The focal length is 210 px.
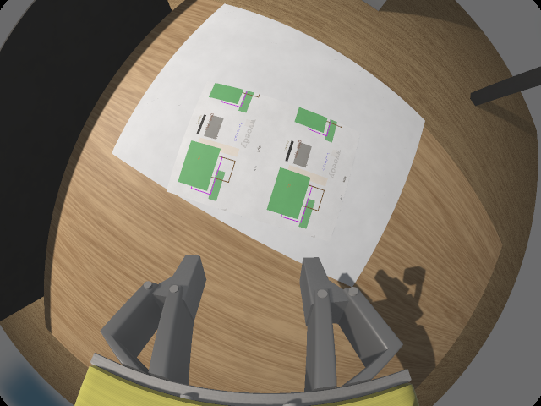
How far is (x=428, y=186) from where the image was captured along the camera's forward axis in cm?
36.9

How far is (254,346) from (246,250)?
8.39 inches

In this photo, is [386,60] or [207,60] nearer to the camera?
[207,60]

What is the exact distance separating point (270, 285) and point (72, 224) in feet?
1.47

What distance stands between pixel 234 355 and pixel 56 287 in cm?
50.5

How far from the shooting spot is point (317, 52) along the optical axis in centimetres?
33.1

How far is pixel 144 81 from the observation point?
1.000ft

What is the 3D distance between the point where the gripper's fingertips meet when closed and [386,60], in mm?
1681

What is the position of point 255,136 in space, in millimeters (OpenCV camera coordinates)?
(-25, -110, 331)

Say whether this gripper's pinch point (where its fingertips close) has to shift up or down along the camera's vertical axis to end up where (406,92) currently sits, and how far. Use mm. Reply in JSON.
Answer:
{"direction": "up", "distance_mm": 828}

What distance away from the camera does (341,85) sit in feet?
1.11

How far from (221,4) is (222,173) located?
40.5 cm

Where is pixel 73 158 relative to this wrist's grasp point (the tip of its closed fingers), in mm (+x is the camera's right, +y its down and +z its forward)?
(-415, -135, 182)

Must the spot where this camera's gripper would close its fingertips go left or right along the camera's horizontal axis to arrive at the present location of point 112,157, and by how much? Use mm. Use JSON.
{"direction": "left", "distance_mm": 292}

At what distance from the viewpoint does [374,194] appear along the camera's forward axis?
35.5 cm

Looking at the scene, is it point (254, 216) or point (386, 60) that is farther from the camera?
point (386, 60)

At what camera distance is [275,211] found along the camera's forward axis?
0.34 meters

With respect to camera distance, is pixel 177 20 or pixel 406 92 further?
pixel 406 92

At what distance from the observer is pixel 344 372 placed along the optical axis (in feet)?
1.24

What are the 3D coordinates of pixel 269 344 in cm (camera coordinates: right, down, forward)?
(-0.3, 28.9, 35.4)

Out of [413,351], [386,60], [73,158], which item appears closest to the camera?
[73,158]

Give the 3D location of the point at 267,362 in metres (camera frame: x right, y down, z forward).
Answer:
(-0.006, 0.347, 0.357)

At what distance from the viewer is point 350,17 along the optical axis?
1043 mm

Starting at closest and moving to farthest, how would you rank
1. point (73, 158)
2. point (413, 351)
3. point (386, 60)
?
point (73, 158) → point (413, 351) → point (386, 60)

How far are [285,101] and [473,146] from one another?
6.849 ft

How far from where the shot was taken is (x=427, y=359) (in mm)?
416

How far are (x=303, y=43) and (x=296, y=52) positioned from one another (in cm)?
3.1
